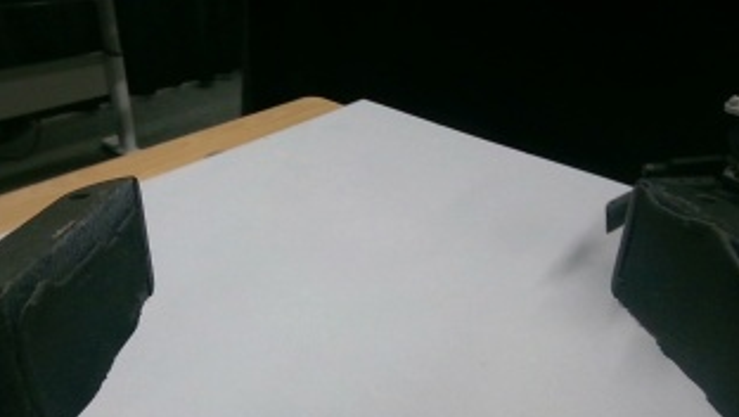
Work out how far point (155, 46) is from the camera's viewpoint. Roughly is fine.
2.2 meters
How far off is point (304, 84) from whoever took this picture? Roughly is fine.
1.4 meters
How far apart, point to point, are point (304, 84) and point (330, 257)? Roughly is fine.
1.1 meters
In this picture, how far from the camera is point (370, 65)? Roughly is fine.
1.2 meters
